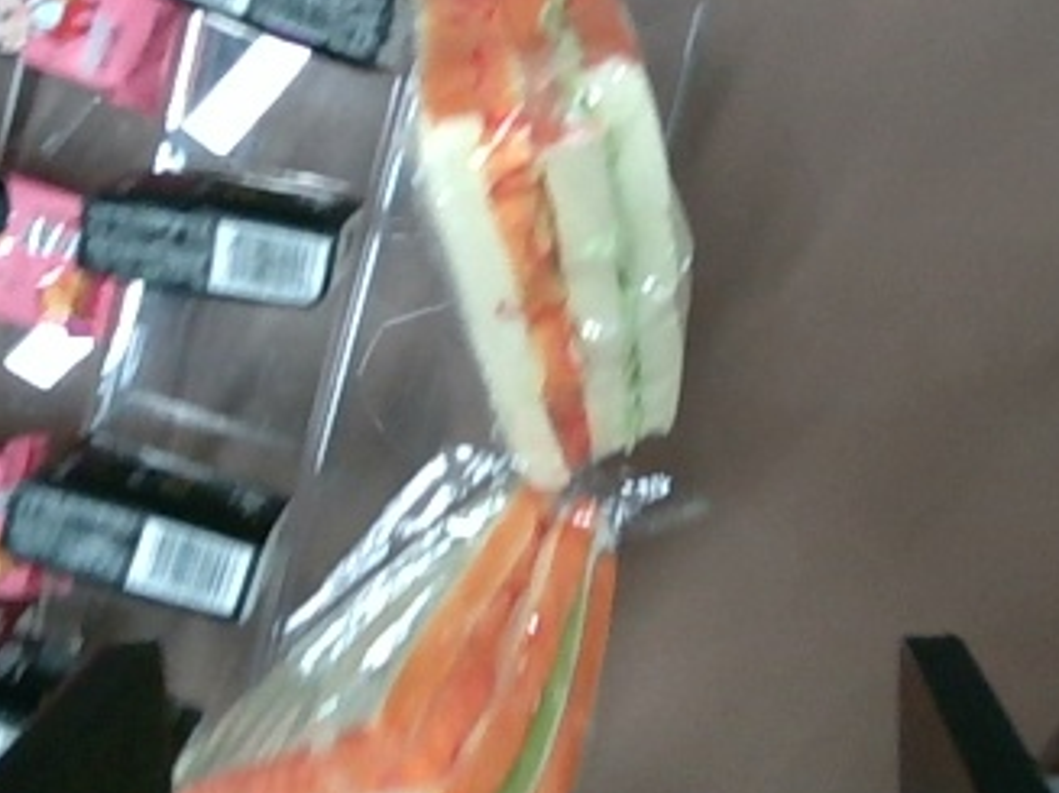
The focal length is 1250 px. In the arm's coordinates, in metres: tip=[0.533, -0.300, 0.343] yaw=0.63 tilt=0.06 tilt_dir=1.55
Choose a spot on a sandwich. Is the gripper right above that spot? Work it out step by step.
Sandwich: at (435, 707)
Where the gripper would land: (565, 385)
Offset right in the image ≈ -0.030 m
Offset up in the image ≈ -0.063 m
Image right, in the arm's axes = (cos(yaw), sin(yaw)) = (cos(0.63), sin(0.63)) = (0.808, 0.589)
Image up, in the arm's axes = (-sin(yaw), cos(yaw)) = (-0.589, 0.808)
Move = offset right * image right + offset up * image up = -0.030 * (0.808, 0.589) + (-0.063) * (-0.589, 0.808) = (0.013, -0.069) m
Target = tip + move = (0.533, -0.300) + (0.013, -0.069) = (0.546, -0.369) m
Length of the move = sqrt(0.013^2 + (-0.069)^2) = 0.070 m
Lined up (within 0.02 m)? 0.070 >= 0.02, so no
